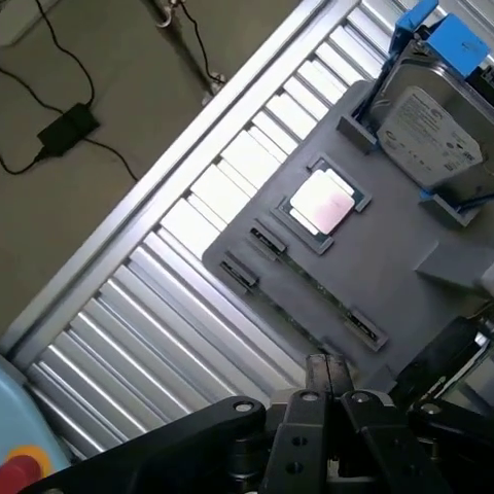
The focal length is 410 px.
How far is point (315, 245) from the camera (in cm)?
33.3
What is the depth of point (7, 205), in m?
1.199
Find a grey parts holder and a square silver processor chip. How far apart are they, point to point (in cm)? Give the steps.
Grey parts holder: pixel (321, 259), depth ≈ 34.3 cm
Square silver processor chip: pixel (321, 203), depth ≈ 32.9 cm
Offset across the image ≈ 4.6 cm
Depth offset = 34.3 - 32.9 = 1.4 cm
Straight-line distance = √(offset across the image² + depth offset²) = √(4.6² + 1.4²) = 4.8 cm
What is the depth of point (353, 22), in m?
0.346
